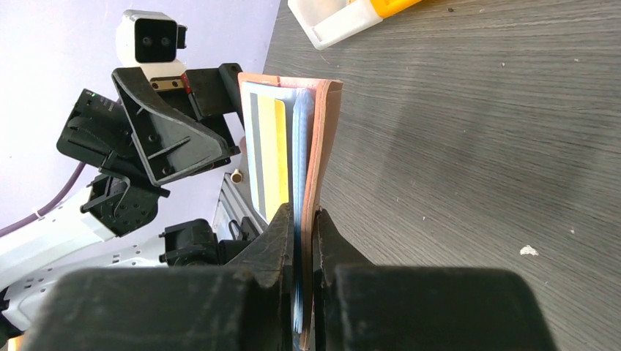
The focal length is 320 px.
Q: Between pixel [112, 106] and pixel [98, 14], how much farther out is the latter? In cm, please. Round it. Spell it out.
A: twenty-four centimetres
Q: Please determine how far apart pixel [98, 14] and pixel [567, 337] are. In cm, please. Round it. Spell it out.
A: seventy-six centimetres
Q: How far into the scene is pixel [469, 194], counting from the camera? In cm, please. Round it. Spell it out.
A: twenty-four centimetres
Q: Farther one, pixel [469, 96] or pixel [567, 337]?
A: pixel [469, 96]
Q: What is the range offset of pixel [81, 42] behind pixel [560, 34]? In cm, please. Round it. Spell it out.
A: thirty-seven centimetres
